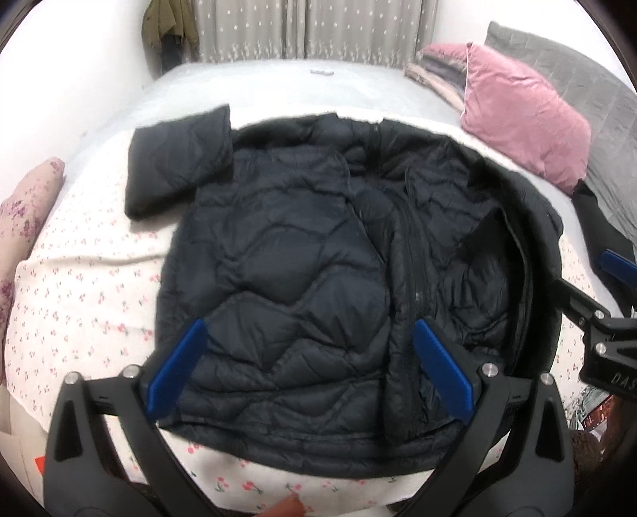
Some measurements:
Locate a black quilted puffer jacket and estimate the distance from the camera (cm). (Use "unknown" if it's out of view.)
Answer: (302, 262), 23.3 cm
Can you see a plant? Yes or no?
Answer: no
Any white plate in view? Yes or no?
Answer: no
